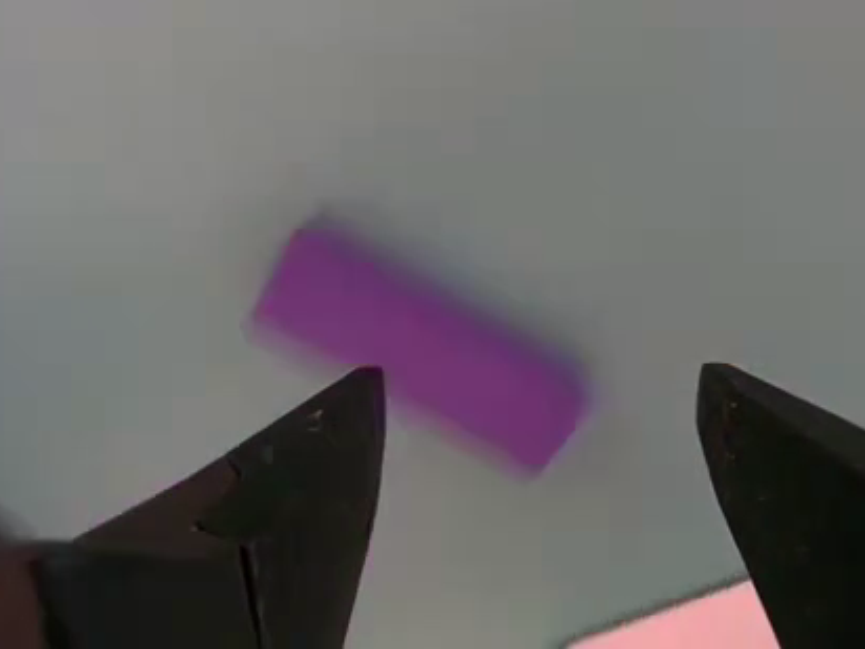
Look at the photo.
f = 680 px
How far does the hand need to go straight ahead to be even with the purple bar @ (355, 309)? (Unit: centimetres)
Answer: 4
How far must the arm move sideways so the gripper is aligned with the purple bar @ (355, 309)? (Unit: centimetres) Use signs: + is right.
Answer: -4
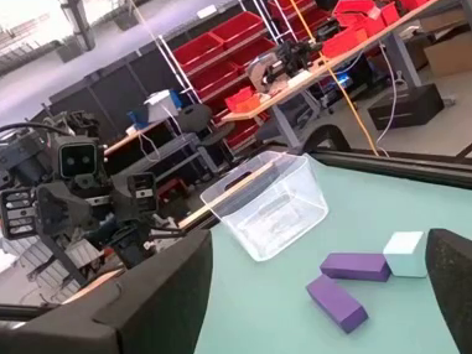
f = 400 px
How far does the hand need to go straight ahead to be even with the purple bar @ (331, 296)? (Unit: centimetres)
Answer: 21
How far must the arm move sideways so the gripper is aligned with the white block @ (405, 249)? (Unit: centimetres) Positive means right.
Answer: 10
